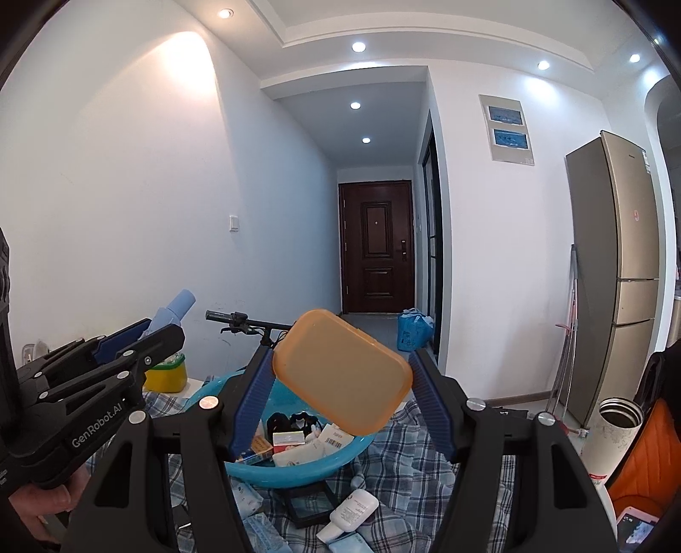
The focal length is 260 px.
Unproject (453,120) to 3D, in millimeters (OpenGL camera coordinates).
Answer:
(718, 1032, -1299)

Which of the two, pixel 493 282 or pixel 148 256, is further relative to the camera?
pixel 493 282

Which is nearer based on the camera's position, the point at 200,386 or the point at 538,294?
the point at 200,386

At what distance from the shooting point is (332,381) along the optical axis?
0.10m

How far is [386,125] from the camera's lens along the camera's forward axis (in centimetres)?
243.9

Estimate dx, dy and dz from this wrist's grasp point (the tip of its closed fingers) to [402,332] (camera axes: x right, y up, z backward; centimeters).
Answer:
(66.7, -47.8, -260.2)

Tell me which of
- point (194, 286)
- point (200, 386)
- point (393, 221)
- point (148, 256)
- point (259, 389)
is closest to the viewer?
point (259, 389)

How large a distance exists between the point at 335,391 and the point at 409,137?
3304mm

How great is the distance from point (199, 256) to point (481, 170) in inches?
65.23

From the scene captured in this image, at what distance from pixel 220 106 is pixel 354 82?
1.03 metres

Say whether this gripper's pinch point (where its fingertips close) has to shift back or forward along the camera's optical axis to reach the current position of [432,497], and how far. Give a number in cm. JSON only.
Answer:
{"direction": "forward", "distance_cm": 12.8}

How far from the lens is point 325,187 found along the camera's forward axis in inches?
133.57

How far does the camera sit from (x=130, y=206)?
2.365 feet

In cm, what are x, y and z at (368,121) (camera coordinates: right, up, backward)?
(30.3, 172.5, -238.5)

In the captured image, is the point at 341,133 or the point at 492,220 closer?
the point at 492,220

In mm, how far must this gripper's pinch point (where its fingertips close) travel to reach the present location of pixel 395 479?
318

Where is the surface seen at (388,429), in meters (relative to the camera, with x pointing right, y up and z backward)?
(0.095, -0.281, -0.444)

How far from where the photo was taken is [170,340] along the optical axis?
0.14 metres

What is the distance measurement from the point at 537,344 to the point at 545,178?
1101mm

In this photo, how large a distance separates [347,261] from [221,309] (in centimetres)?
311.4

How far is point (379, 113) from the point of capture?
2.17 metres

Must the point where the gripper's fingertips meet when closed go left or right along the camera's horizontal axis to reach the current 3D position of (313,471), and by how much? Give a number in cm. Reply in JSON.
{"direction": "left", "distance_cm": 3.2}

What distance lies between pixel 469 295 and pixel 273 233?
1.47 metres

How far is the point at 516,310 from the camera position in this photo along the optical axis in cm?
138.3

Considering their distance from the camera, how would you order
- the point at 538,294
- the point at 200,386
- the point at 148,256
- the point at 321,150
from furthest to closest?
the point at 321,150 > the point at 538,294 > the point at 148,256 > the point at 200,386

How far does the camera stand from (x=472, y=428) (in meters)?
0.06

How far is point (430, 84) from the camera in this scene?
4.446ft
